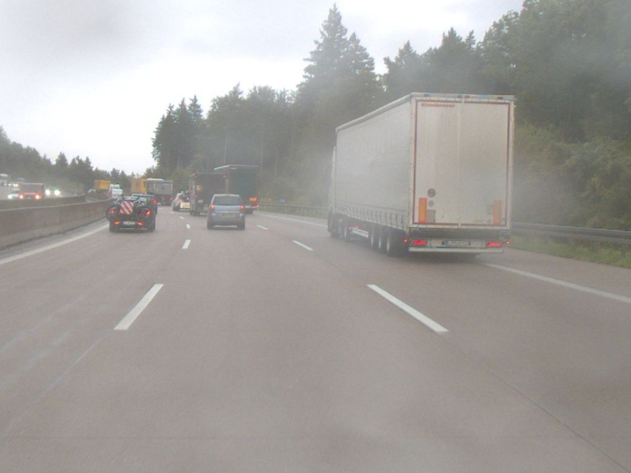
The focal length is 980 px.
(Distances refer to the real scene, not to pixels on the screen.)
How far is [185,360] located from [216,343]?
1137 millimetres

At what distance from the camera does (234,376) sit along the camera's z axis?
866 centimetres

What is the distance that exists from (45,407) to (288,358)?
9.24ft

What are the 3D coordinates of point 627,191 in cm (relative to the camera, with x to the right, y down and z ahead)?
(1168, -164, 3692)

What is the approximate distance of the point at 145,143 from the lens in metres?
38.5

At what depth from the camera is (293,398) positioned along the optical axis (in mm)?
7638

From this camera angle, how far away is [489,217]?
23.2m

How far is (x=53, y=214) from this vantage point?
37.8 meters

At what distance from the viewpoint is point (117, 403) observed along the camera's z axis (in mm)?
7381

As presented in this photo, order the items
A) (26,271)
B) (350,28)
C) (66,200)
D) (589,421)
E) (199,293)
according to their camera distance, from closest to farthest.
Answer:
1. (589,421)
2. (199,293)
3. (26,271)
4. (350,28)
5. (66,200)

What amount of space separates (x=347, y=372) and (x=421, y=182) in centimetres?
1451

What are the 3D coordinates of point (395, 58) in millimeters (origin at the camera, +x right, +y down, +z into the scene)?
(1874, -3979, 22841)

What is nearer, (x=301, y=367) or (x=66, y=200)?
(x=301, y=367)

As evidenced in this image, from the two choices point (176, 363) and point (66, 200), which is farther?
point (66, 200)

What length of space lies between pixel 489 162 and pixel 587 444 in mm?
17273

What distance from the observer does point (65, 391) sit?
308 inches

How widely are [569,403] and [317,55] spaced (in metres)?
16.3

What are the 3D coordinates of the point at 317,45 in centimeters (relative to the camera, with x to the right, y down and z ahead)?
(5, -424, 2264)

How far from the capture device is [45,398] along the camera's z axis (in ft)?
25.0

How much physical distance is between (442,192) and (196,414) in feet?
54.1

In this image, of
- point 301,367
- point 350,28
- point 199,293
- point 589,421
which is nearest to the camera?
point 589,421

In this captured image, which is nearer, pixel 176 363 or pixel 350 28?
pixel 176 363

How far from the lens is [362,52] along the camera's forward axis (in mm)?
22773
